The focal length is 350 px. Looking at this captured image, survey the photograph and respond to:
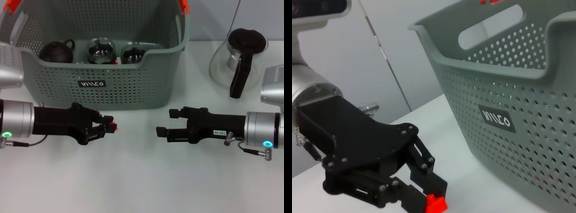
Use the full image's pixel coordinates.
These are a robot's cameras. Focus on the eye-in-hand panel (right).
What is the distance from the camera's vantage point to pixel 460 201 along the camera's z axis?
1.350 feet

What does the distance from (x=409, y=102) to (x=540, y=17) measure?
0.409 m

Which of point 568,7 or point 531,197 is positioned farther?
point 568,7

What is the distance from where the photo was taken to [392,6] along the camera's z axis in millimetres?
760

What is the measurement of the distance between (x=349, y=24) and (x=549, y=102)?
59.3cm

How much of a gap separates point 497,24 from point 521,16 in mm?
82

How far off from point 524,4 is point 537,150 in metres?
0.276

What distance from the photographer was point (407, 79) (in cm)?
81.5

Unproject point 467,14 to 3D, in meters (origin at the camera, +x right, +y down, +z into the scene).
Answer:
(0.045, -0.122, 0.470)

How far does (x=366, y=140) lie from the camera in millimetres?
309

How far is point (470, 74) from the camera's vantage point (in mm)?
320

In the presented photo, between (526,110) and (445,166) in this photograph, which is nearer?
(526,110)

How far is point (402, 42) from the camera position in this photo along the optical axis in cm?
78.9

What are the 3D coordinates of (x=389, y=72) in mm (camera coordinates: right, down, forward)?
(-99, -76, 800)

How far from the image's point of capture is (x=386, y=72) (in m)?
0.798

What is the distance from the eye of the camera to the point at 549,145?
0.872 feet

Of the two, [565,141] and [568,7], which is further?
[568,7]
